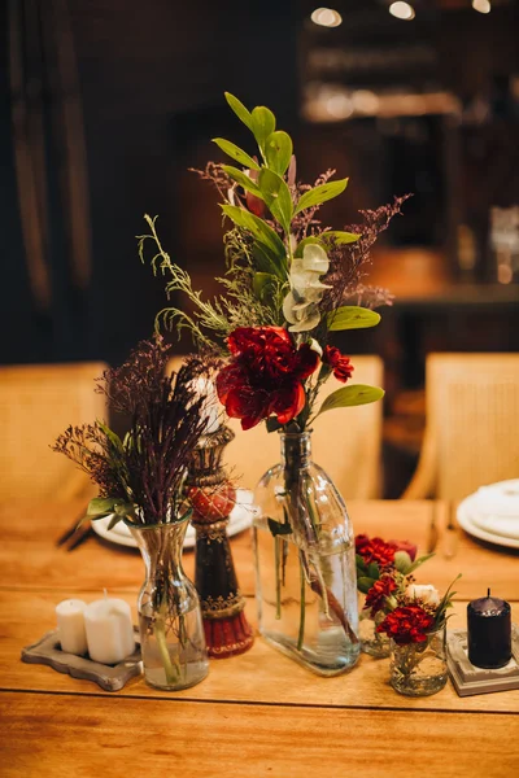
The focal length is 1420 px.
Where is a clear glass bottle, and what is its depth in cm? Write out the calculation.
Pixel: (305, 563)
Edges: (287, 436), (321, 674)
Span in the image = √((321 − 287)² + (674 − 436)²) = 240 px
Actual span ≈ 25.3 cm
Distance = focal length × actual span ÷ span in the image = 1420 × 25.3 ÷ 240 = 149.7 cm
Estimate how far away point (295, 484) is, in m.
1.48
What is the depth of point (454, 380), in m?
2.22
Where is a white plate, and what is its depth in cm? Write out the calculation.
Pixel: (232, 527)
Edges: (99, 536), (253, 512)
Span in the image = √((253 − 99)² + (536 − 512)²) = 156 px
Actual span ≈ 20.6 cm
Distance = focal length × actual span ÷ span in the image = 1420 × 20.6 ÷ 156 = 187.5 cm
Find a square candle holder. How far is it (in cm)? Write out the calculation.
Pixel: (83, 663)
Edges: (22, 650), (140, 673)
Span in the image = √((140 − 22)² + (673 − 650)²) = 120 px
Actual span ≈ 12.9 cm
Distance = focal length × actual span ÷ span in the image = 1420 × 12.9 ÷ 120 = 152.7 cm
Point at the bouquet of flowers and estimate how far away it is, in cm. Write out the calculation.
Pixel: (283, 315)
Edges: (260, 109), (302, 642)
Span in the image = √((302 − 260)² + (642 − 109)²) = 535 px
Actual span ≈ 54.3 cm
Distance = focal length × actual span ÷ span in the image = 1420 × 54.3 ÷ 535 = 144.1 cm
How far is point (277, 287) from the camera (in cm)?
145.3
